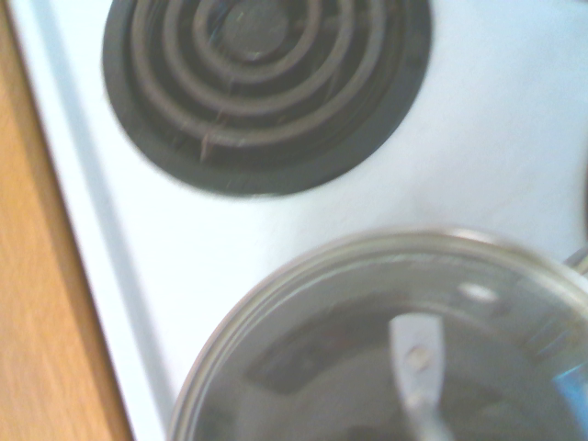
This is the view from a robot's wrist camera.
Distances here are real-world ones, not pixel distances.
The distance from the spot at (x=143, y=244) to the spot at (x=478, y=124) is 191mm.
From the spot at (x=480, y=218) to the spot at (x=559, y=155) it is 52mm.
The distance of the spot at (x=2, y=255) from the spot at (x=440, y=63) is about 267mm.
The photo places the spot at (x=143, y=244) at a depth of 305mm.
